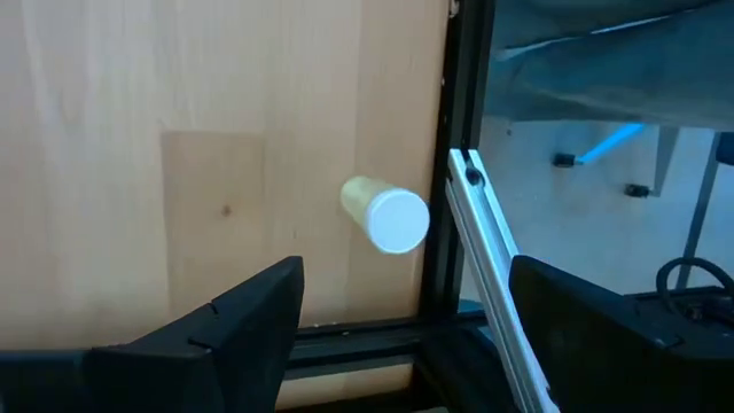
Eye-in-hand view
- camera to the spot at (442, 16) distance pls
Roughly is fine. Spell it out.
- Two hundred six millimetres.
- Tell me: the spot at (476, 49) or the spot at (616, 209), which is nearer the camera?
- The spot at (476, 49).
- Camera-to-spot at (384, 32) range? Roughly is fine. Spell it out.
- One hundred ninety-seven millimetres.
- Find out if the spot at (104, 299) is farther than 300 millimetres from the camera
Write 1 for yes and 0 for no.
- 0
